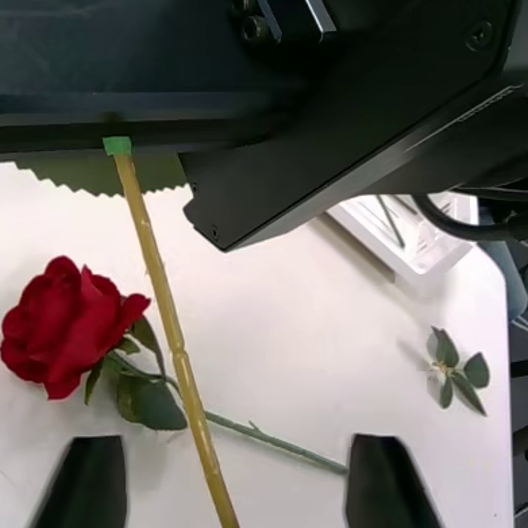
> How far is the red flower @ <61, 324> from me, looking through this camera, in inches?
approx. 12.6 in
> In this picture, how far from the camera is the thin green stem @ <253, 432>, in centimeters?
approx. 41.4 cm
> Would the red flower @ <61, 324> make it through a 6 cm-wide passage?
no
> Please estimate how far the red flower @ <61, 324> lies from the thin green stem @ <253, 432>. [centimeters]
approx. 18.6 cm
